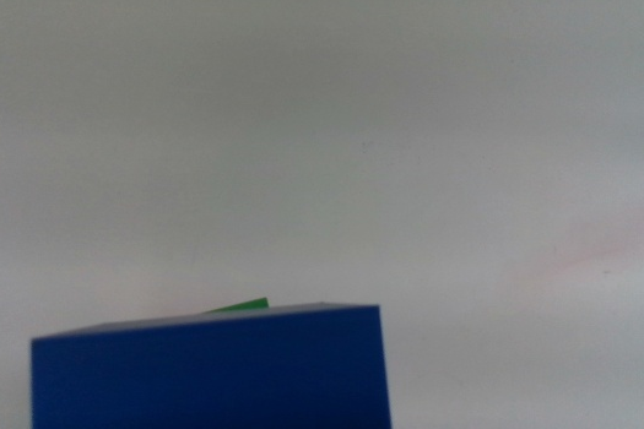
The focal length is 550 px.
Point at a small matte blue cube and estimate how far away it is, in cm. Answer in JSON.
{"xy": [276, 368], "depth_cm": 12.9}
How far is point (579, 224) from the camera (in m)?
0.25
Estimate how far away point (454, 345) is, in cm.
24.6
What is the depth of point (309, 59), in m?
0.25
